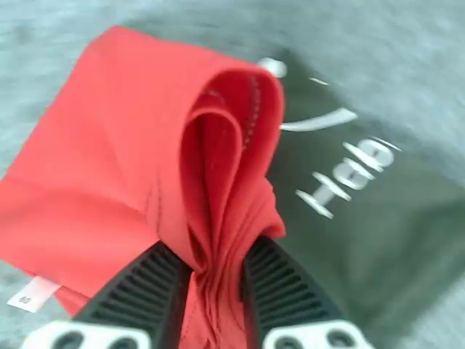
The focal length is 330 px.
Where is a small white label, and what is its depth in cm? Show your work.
Location: (39, 285)
Opposite edges: (26, 286), (43, 303)
Size in the image = √((43 − 26)² + (303 − 286)²) = 24 px
Actual size ≈ 1.5 cm
Distance = focal length × actual size ÷ size in the image = 330 × 1.5 ÷ 24 = 20.6 cm
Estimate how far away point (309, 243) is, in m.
0.18
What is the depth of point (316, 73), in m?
0.20
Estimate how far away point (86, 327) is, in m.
0.07
